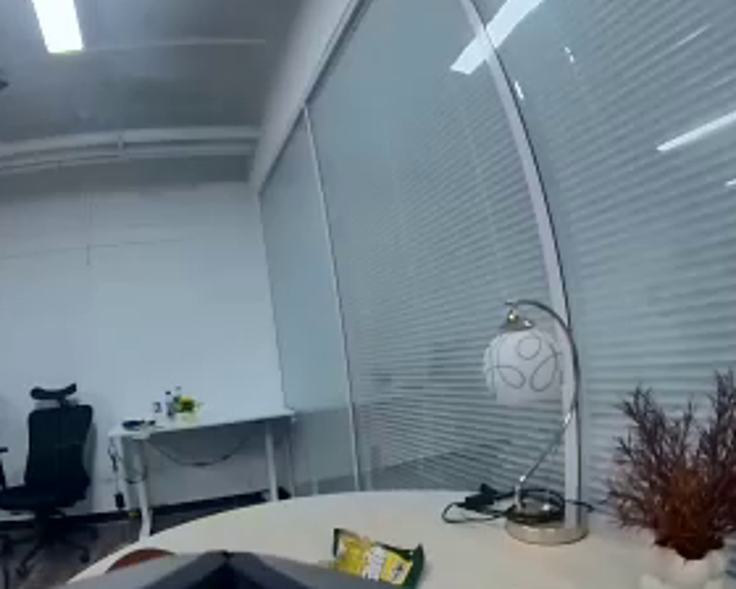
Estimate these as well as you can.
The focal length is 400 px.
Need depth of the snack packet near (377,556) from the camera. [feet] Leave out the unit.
1.8

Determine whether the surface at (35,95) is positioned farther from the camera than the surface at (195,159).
No.

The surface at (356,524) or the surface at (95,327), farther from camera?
surface at (95,327)

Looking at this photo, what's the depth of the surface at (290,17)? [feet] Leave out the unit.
6.7

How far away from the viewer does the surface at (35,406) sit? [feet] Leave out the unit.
6.4

